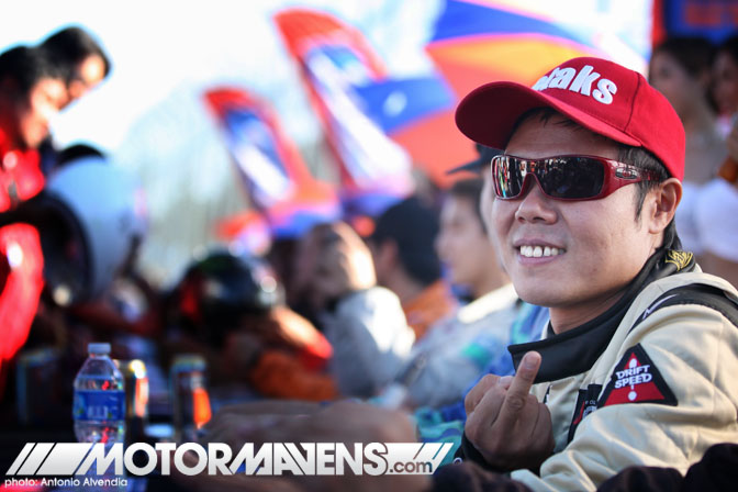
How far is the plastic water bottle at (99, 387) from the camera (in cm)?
198.3
